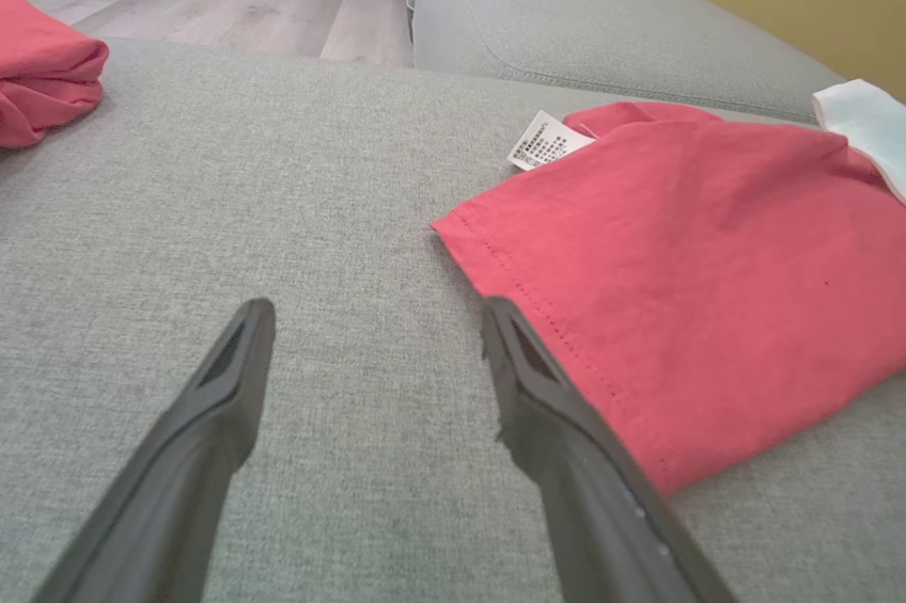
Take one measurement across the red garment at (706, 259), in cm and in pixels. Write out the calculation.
True span ≈ 14.5 cm
Edge pixels: (574, 114), (841, 407)
Span in pixels = √((841 − 574)² + (407 − 114)²) = 396 px
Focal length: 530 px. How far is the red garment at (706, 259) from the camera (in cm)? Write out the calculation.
Distance = focal length × true span ÷ span in pixels = 530 × 14.5 ÷ 396 = 19.4 cm
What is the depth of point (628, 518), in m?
0.064
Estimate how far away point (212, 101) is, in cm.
29.9
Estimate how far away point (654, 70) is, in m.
0.597
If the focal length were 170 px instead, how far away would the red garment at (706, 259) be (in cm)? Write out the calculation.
Distance = focal length × true span ÷ span in pixels = 170 × 14.5 ÷ 396 = 6.2 cm
